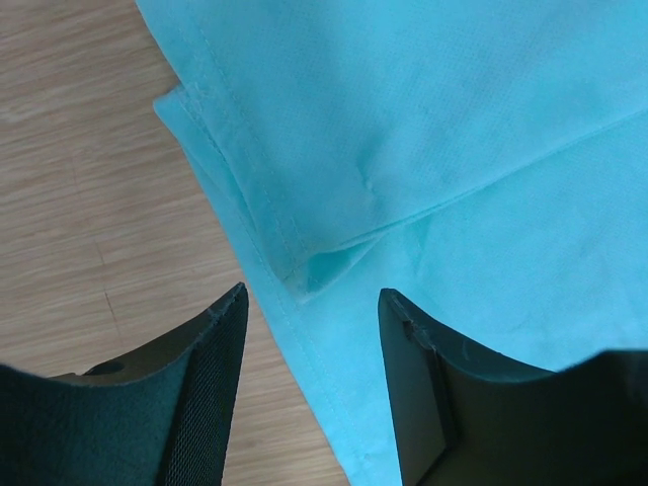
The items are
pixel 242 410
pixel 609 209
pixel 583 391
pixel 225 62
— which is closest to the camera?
pixel 583 391

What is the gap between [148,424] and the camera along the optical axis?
6.0cm

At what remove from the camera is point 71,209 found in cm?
17.5

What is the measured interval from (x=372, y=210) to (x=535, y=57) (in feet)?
0.29

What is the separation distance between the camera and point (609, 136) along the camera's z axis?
0.17 m

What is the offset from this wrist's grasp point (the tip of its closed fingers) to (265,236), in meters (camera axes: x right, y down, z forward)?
(-0.023, -0.022, 0.031)

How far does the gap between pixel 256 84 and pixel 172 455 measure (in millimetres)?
131

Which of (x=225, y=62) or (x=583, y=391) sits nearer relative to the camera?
(x=583, y=391)

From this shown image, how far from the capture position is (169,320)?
196mm

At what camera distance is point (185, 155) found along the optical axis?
16.7cm

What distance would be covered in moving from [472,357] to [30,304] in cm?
20.6

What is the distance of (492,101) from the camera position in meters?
0.16

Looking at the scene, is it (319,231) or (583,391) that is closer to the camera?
(583,391)

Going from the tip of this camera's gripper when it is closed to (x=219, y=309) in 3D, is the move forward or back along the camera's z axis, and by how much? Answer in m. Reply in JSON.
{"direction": "back", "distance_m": 0.032}

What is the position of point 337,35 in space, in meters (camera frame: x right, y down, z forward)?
(0.005, -0.079, 0.150)

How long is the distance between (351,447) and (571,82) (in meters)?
0.21

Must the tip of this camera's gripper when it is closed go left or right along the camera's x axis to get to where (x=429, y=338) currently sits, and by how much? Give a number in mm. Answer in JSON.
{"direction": "right", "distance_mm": 28}

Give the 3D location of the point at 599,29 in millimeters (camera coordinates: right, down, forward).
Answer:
(106, -83, 151)

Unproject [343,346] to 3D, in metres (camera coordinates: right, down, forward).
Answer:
(0.010, 0.052, 0.203)

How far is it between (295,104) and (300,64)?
15 millimetres

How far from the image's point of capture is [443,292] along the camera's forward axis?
192mm

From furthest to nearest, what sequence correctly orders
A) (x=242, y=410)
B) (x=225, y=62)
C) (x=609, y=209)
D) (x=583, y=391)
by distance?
(x=242, y=410) > (x=609, y=209) > (x=225, y=62) > (x=583, y=391)

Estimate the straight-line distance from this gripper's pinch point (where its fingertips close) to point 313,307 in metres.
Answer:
0.05

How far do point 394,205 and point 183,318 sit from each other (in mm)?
116

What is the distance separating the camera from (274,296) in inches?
7.55

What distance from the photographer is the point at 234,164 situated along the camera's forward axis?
0.551ft

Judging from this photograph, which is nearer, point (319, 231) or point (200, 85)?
point (200, 85)
